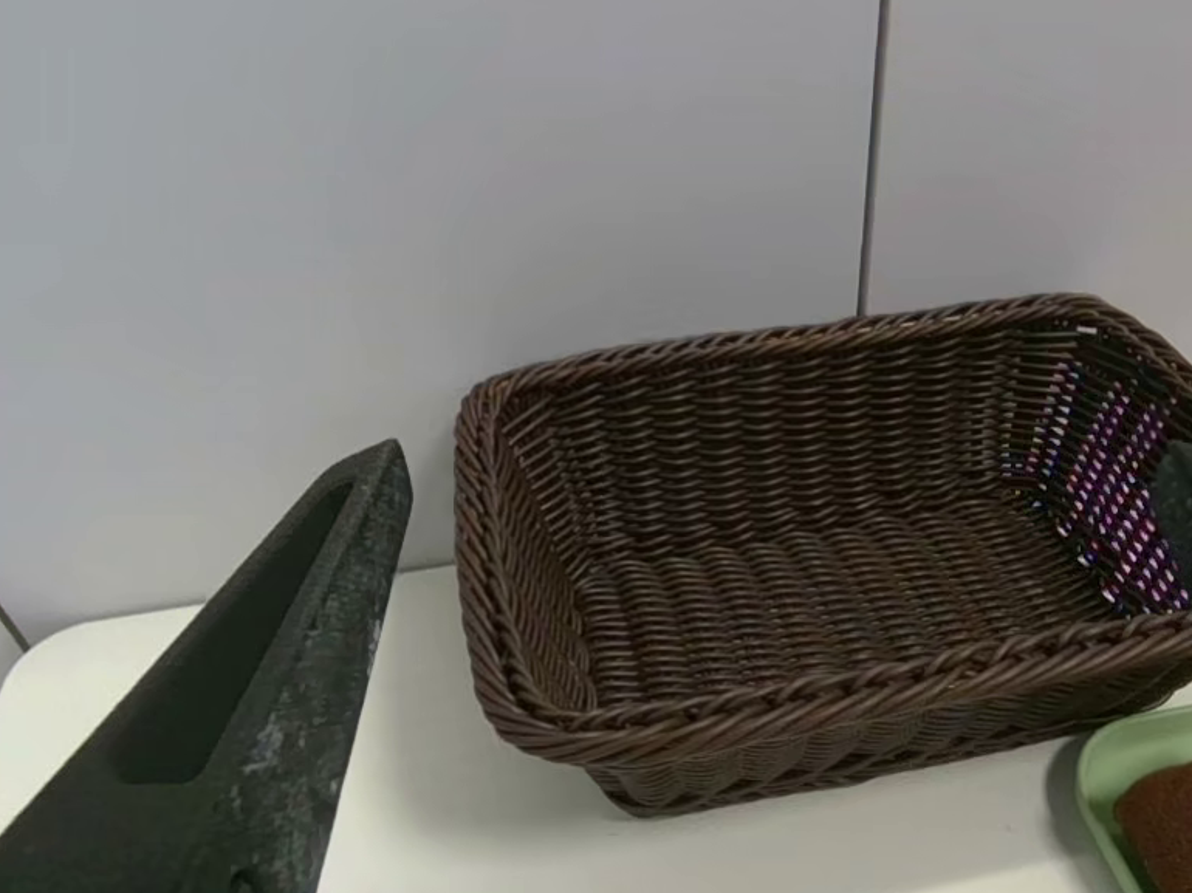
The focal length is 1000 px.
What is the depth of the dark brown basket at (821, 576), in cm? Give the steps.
True size ≈ 18.9 cm
Edge pixels: (861, 319), (936, 762)
Apparent size = √((936 − 861)² + (762 − 319)²) = 449 px
Distance = focal length × true size / apparent size = 1000 × 18.9 / 449 = 42.1 cm
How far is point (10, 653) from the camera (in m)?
0.470
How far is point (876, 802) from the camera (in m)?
0.379
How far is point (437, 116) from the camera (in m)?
0.358
